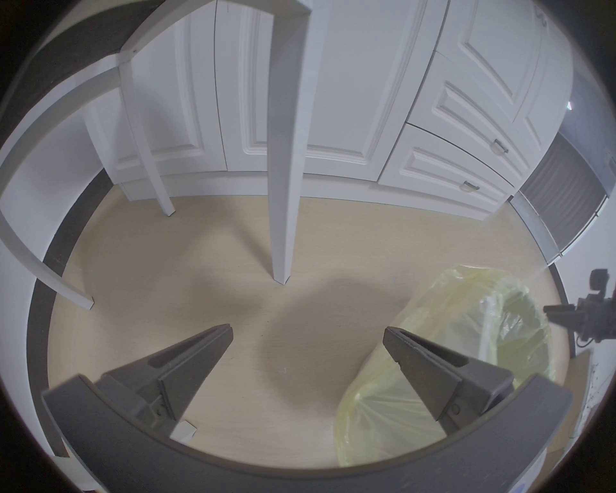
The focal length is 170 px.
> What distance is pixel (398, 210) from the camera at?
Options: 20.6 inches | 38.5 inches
20.6 inches
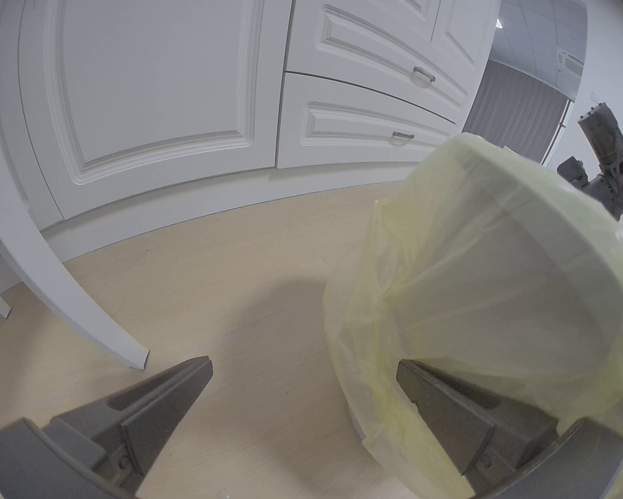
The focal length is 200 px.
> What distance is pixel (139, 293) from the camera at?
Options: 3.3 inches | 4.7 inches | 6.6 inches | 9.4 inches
9.4 inches
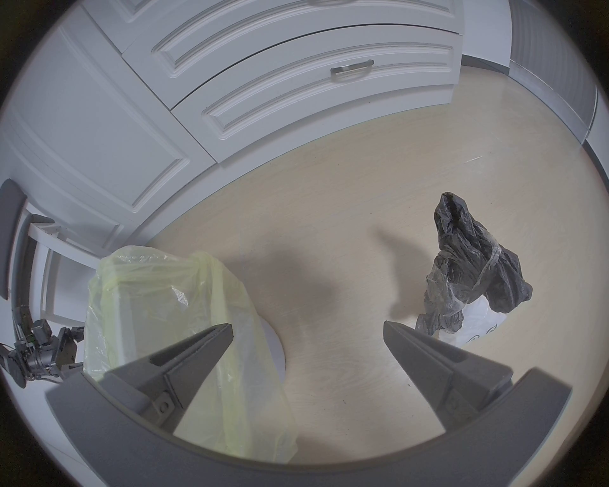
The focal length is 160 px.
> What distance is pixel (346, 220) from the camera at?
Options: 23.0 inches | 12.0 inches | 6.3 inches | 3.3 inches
12.0 inches
